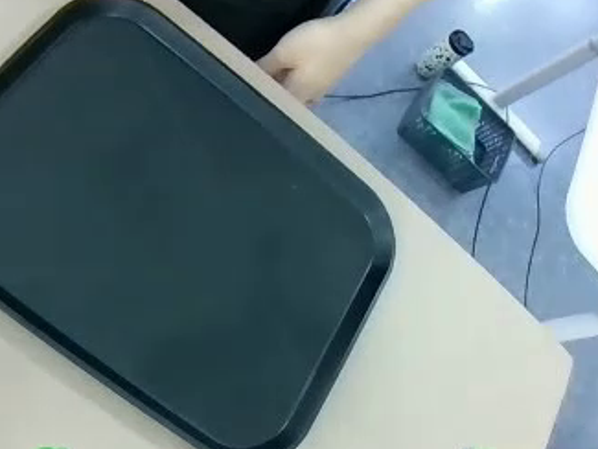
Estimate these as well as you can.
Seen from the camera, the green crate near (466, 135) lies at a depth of 1.852 m.
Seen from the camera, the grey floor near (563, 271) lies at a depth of 2.084 m.
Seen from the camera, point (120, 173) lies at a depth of 0.483 m.
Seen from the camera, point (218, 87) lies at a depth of 0.544 m.
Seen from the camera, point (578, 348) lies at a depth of 1.988 m.
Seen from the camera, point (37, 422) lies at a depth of 0.408 m.
